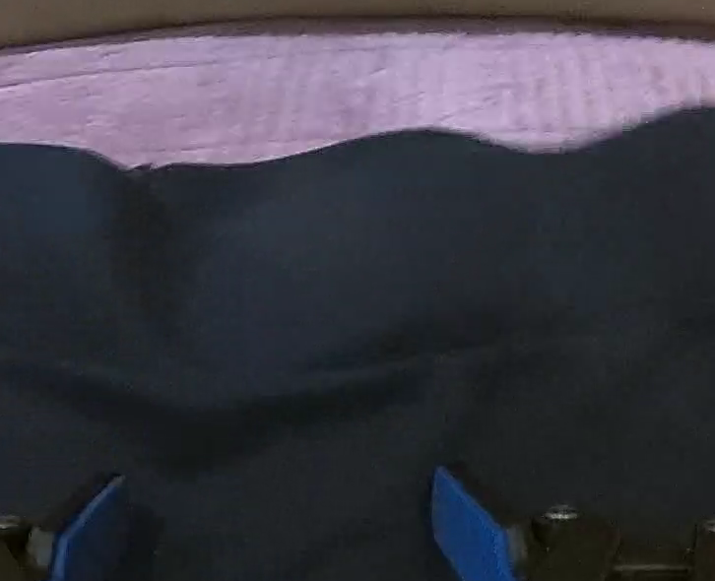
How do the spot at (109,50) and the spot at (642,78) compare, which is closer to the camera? the spot at (642,78)
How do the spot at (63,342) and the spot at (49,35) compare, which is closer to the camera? the spot at (63,342)
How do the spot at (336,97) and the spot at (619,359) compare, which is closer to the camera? the spot at (619,359)
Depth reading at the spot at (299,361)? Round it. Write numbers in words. six inches
